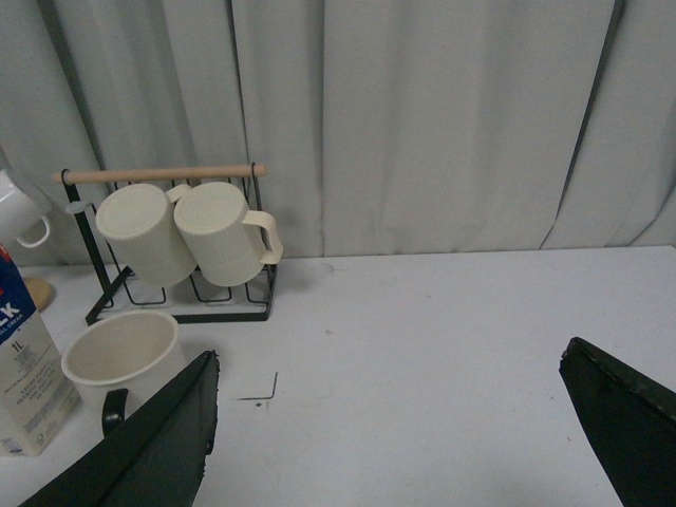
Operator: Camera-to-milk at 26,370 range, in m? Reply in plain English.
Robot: 0.351 metres from the camera.
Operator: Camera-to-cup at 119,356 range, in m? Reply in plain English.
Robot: 0.405 metres from the camera.
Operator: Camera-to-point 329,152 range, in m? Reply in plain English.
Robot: 0.537 metres from the camera.
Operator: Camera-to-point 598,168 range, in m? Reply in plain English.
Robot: 0.559 metres from the camera.
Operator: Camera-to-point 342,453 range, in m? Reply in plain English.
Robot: 0.364 metres from the camera.
